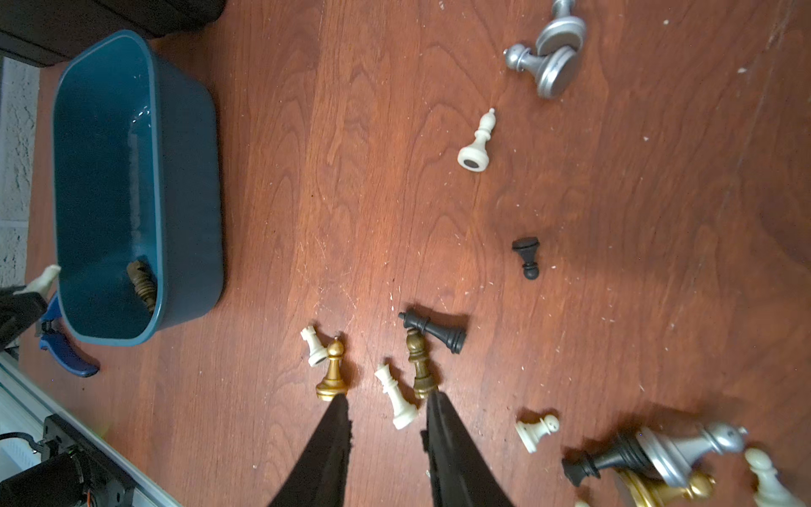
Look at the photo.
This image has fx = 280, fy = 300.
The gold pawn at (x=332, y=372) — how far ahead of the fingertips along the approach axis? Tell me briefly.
About 9.5 cm, forward only.
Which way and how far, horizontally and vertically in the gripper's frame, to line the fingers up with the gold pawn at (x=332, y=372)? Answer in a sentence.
It's 4.8 cm left and 9.1 cm down in the gripper's frame.
